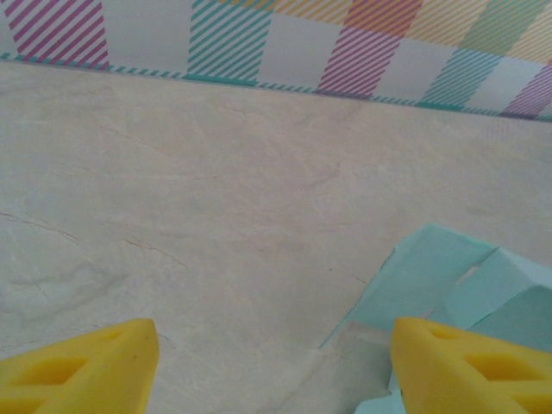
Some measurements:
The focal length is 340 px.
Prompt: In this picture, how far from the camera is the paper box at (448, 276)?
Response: 20.5 centimetres

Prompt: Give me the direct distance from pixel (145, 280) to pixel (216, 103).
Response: 21.9 centimetres

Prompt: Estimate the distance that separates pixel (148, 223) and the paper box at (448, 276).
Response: 21.9 centimetres

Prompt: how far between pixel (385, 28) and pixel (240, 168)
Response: 26.5 centimetres

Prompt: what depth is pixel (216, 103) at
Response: 37.8 centimetres

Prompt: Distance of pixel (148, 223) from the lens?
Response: 27.1 centimetres

